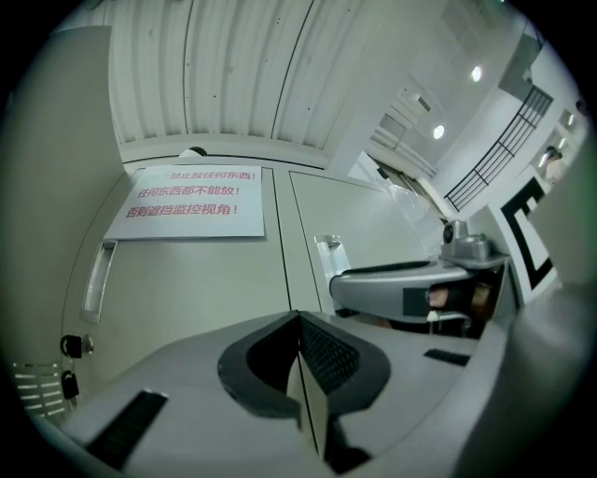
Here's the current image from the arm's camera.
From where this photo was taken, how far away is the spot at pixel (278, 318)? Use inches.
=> Depth: 3.7 in.
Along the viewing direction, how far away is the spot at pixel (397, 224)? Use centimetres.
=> 27.3 cm or so.
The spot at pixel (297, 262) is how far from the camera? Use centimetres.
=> About 15.7 cm from the camera.
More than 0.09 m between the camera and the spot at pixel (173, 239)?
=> Yes.
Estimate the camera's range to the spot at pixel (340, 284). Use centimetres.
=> 11.3 cm.
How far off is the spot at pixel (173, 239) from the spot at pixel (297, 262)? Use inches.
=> Close to 5.6 in.
